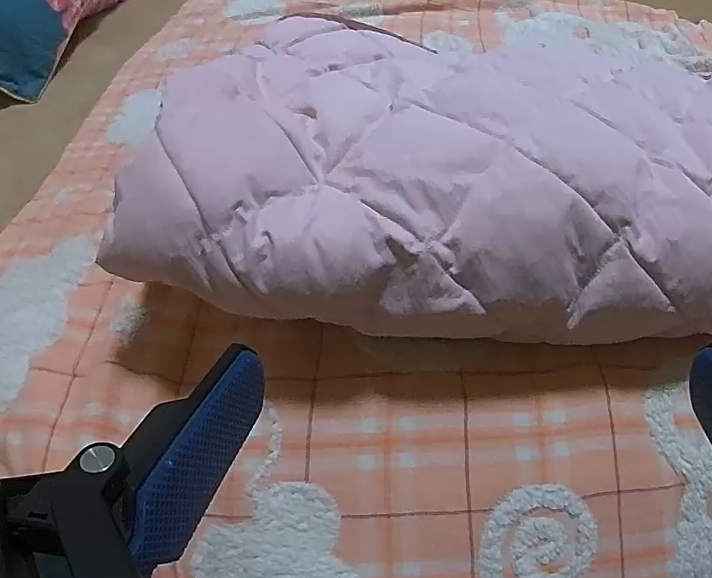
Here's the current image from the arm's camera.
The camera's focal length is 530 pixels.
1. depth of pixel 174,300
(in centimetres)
about 32.4 centimetres
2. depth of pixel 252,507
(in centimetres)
about 25.3 centimetres
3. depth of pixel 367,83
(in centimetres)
about 31.7 centimetres
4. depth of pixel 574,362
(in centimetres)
about 28.5 centimetres
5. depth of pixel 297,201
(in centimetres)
about 25.0 centimetres
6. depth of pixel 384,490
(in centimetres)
about 25.6 centimetres
